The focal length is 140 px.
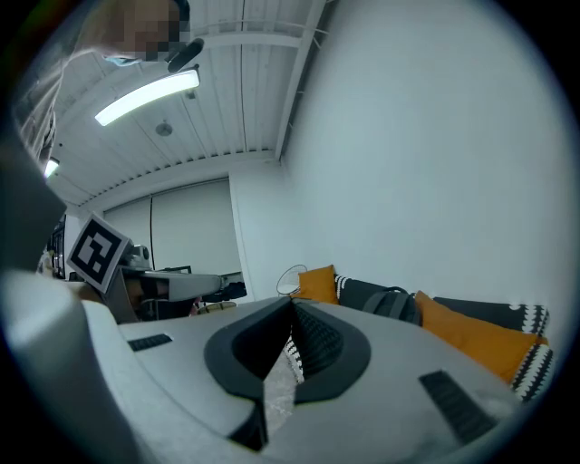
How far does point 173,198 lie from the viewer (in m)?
2.096

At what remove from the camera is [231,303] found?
1732 mm

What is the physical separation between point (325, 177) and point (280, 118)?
1343 mm

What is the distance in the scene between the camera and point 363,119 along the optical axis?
25.82 inches

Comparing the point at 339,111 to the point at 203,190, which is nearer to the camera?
the point at 339,111

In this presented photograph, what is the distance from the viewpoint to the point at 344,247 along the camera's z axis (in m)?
1.135

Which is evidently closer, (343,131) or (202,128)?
(343,131)

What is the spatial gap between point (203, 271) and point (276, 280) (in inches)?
50.05

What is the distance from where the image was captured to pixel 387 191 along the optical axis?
65.5 cm

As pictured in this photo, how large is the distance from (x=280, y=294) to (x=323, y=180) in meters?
1.586

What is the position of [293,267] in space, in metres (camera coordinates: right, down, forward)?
(0.034, 0.583, 2.125)

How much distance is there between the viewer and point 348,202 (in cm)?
100.3

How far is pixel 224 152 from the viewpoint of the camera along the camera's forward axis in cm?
211.1

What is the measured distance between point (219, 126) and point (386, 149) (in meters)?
2.099

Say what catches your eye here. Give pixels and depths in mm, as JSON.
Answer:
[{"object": "backpack", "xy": [399, 302], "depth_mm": 435}]

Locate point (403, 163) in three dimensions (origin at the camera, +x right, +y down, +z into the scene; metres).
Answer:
(0.552, -0.331, 0.518)

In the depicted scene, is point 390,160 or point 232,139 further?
point 232,139

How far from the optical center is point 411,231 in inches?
21.60
